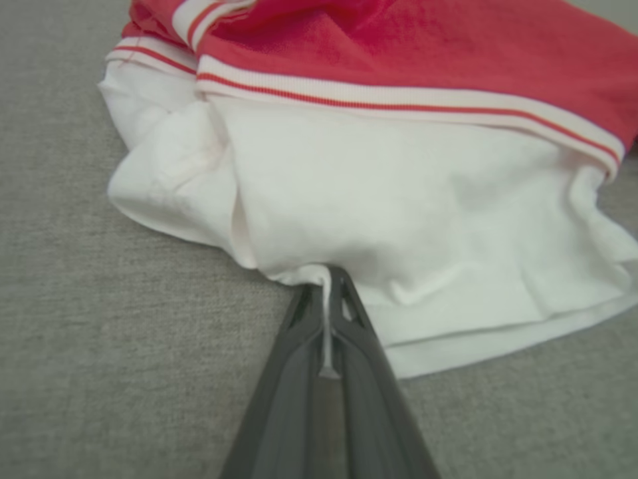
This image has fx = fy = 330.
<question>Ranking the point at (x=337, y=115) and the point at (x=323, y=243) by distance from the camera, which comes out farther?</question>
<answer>the point at (x=337, y=115)</answer>
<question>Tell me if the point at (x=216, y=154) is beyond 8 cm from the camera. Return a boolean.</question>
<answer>true</answer>
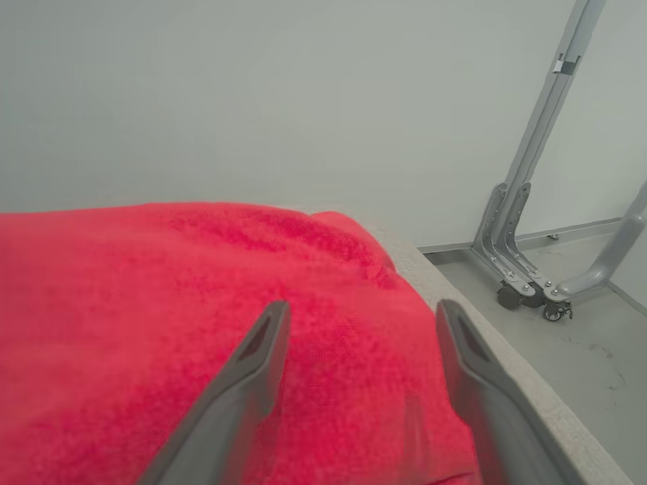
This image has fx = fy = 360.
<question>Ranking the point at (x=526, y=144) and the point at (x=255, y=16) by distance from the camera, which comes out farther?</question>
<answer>the point at (x=526, y=144)</answer>
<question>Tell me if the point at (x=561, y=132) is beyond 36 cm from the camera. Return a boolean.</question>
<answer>true</answer>
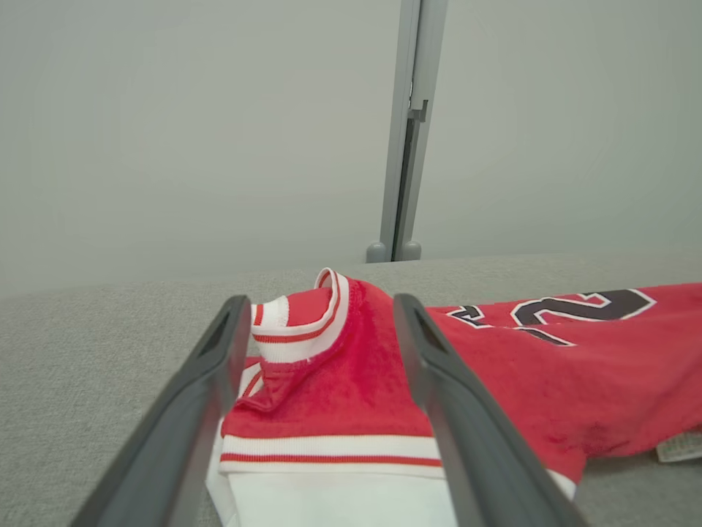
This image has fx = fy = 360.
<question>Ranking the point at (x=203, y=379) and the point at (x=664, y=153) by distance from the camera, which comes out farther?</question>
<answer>the point at (x=664, y=153)</answer>
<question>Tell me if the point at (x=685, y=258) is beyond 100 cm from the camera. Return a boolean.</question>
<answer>false</answer>
